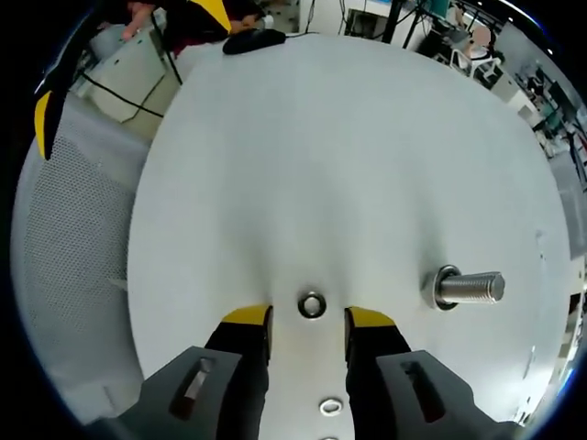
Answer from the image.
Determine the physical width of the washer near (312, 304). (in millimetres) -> 19
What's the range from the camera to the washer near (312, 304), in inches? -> 4.9
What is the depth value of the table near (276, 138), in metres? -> 0.160
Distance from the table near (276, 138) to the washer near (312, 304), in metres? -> 0.138
